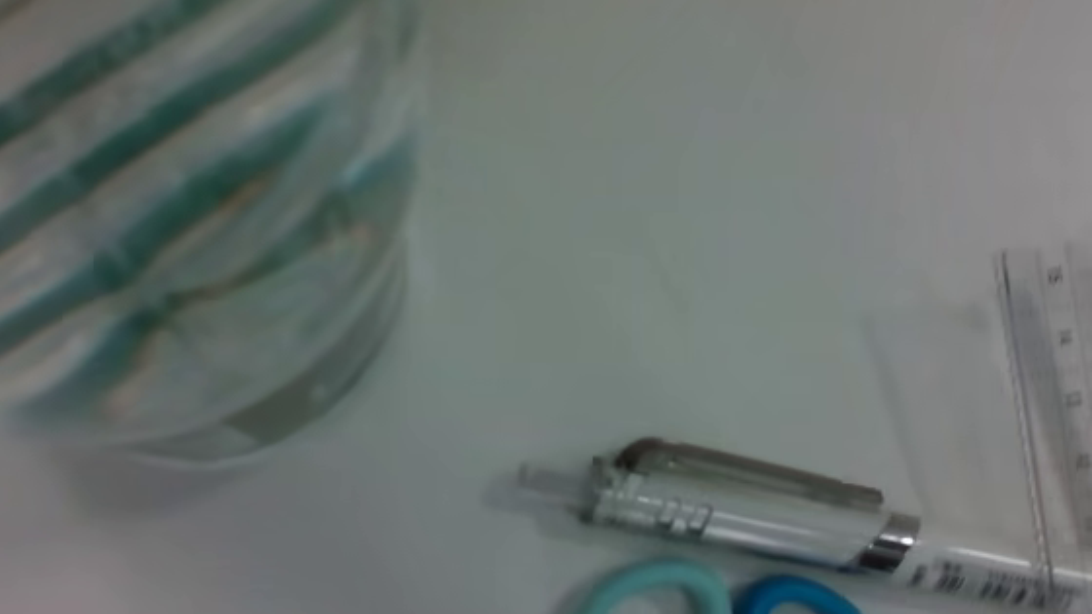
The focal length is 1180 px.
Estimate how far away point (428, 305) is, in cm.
20.1
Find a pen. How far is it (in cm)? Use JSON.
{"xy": [660, 488], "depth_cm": 18.9}
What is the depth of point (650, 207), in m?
0.205
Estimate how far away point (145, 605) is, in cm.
19.1
